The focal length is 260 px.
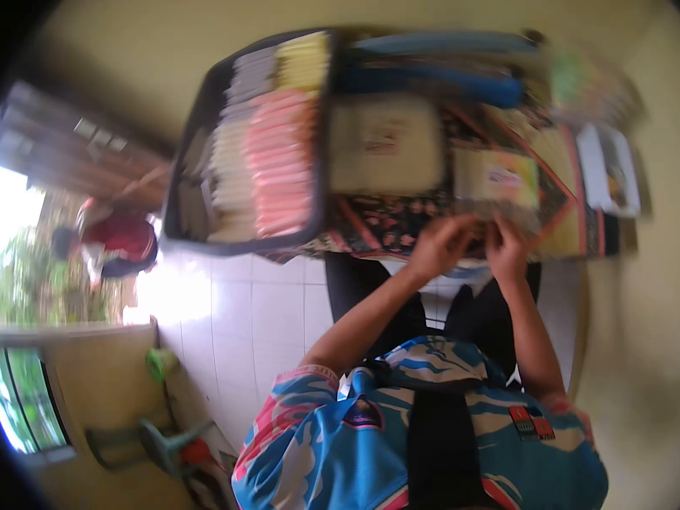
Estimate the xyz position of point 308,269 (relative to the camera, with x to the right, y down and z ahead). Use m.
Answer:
(-0.154, 0.070, 1.252)

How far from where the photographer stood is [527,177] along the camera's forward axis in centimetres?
39.4

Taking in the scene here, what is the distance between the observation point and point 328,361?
0.411 m

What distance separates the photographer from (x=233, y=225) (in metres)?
0.468

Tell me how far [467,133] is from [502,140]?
7.9 cm

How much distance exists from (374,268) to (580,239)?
59.5 cm

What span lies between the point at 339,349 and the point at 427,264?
0.200 meters

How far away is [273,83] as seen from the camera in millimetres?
442

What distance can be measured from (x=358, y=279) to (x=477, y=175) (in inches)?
17.02

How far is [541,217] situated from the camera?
0.395 metres

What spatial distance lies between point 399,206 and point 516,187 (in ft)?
0.761

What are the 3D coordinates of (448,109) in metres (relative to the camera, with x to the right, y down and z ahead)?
(0.221, -0.311, 0.456)

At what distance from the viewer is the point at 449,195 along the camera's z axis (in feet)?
1.479

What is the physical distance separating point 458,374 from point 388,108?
0.530 meters

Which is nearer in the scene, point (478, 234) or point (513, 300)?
point (513, 300)

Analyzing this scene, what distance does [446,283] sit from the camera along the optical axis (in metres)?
1.073

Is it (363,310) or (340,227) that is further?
(340,227)

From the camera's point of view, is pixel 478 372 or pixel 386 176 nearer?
pixel 478 372

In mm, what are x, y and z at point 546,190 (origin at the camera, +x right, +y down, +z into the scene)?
(416, -135, 398)

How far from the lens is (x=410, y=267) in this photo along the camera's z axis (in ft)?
1.373

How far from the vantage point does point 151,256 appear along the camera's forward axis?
55.10 inches
